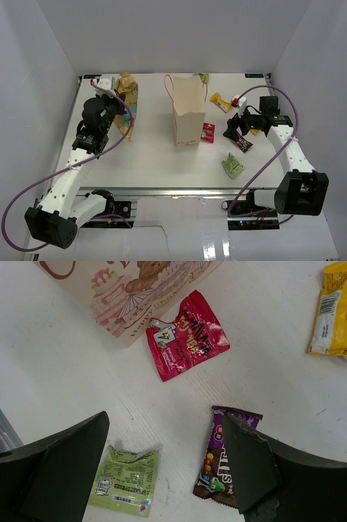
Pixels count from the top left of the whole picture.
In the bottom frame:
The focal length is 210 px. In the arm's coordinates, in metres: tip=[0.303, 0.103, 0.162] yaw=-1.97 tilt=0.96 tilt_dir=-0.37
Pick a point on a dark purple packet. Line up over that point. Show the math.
Dark purple packet: at (222, 462)
Where the gripper would land: (174, 414)
Error right in the image ~ 0.062 m
Error up in the image ~ -0.060 m
Image right, in the arm's axes = (cos(yaw), sin(yaw)) = (cos(-1.97), sin(-1.97)) = (-0.389, -0.921)
Image up, in the arm's axes = (-sin(yaw), cos(yaw)) = (0.921, -0.389)
Move = error right * image right + error up * image up = 0.062 * (-0.389, -0.921) + (-0.060) * (0.921, -0.389) = (-0.079, -0.034) m
Target = tip + move = (0.303, 0.103) + (-0.079, -0.034) = (0.224, 0.069) m
Length of the move = sqrt((-0.079)**2 + (-0.034)**2) = 0.086 m
Lined up to begin with (within 0.02 m)? 0.086 >= 0.02, so no
